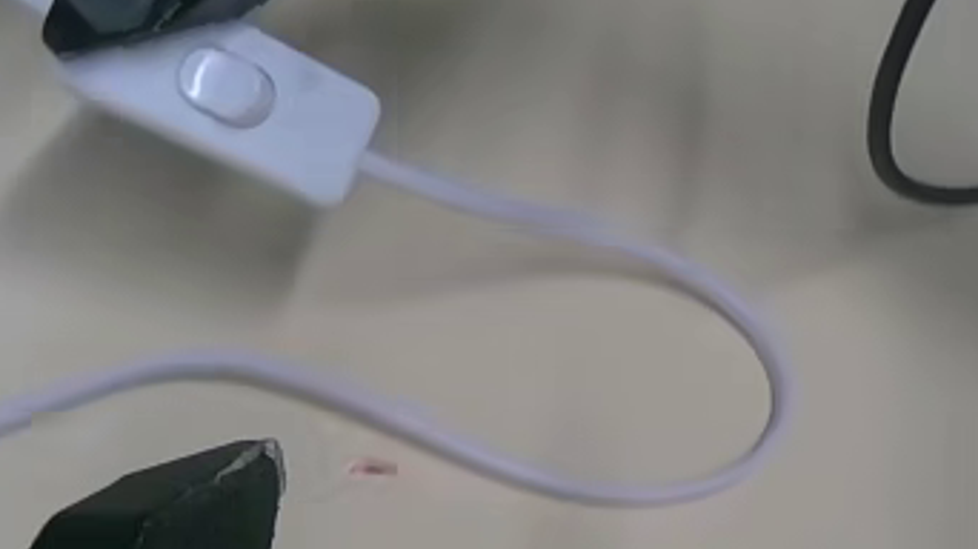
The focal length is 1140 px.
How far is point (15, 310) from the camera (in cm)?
22.3
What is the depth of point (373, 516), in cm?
22.0
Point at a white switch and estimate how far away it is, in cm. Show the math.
Position in the image: (224, 107)
Endpoints: (180, 63), (269, 108)
Size in the image = sqrt((269 - 180)^2 + (108 - 63)^2) = 100 px
Actual size ≈ 1.8 cm
Depth = focal length * actual size / size in the image = 1140 * 1.8 / 100 = 20.5 cm
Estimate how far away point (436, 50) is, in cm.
32.3
